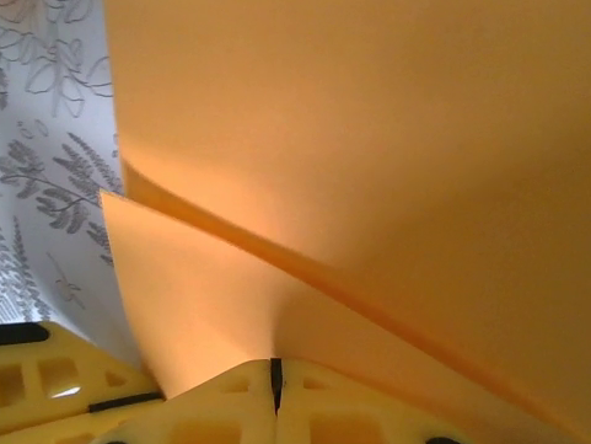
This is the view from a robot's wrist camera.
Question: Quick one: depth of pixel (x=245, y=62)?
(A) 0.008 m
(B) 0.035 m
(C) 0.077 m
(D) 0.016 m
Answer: (C)

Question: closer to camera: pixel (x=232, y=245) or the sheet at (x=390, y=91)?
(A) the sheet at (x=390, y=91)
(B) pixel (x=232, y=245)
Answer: (A)

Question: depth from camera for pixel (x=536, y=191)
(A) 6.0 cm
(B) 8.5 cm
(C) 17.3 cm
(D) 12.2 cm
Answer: (A)

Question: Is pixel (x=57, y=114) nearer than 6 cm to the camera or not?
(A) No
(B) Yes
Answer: (A)

